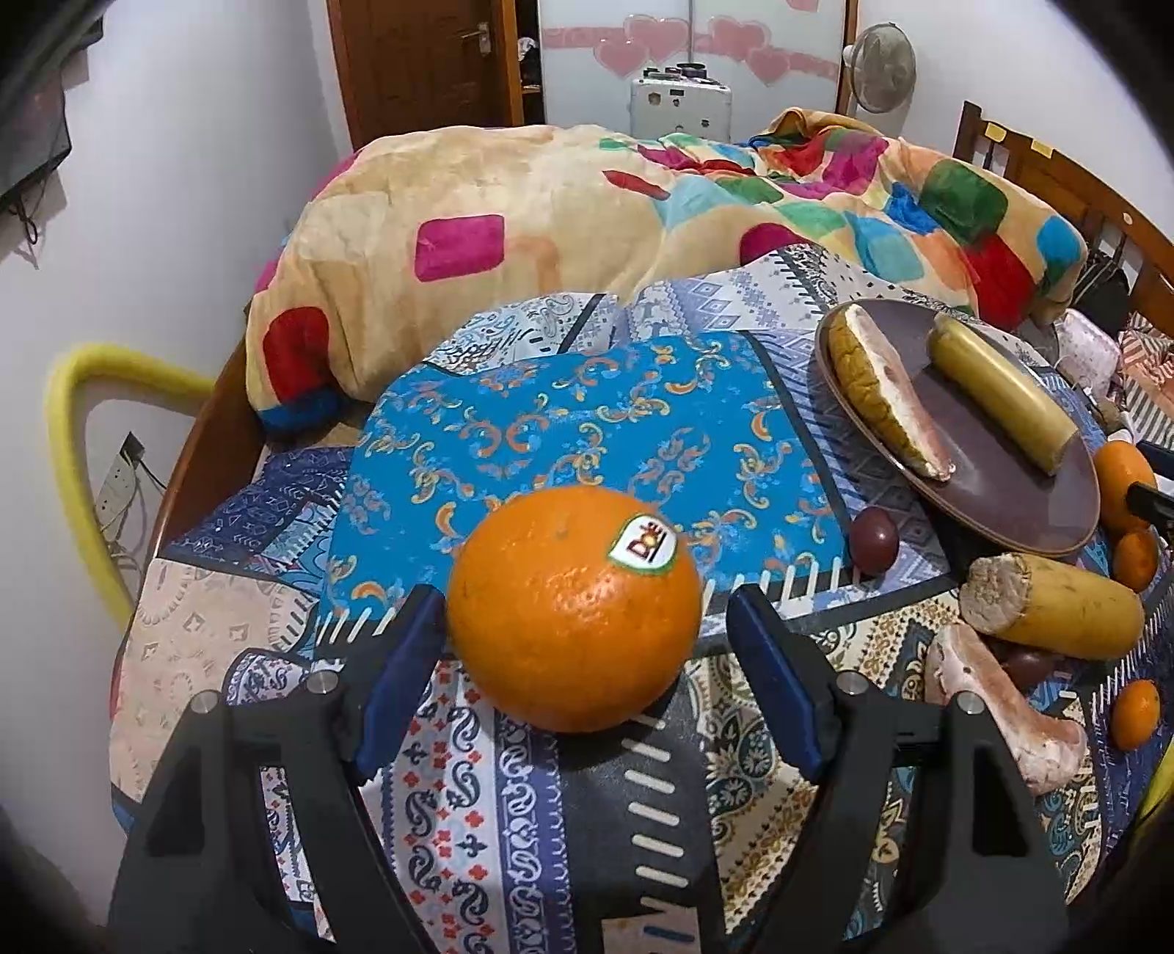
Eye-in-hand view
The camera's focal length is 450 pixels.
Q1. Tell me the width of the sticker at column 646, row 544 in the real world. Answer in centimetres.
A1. 1.3 cm.

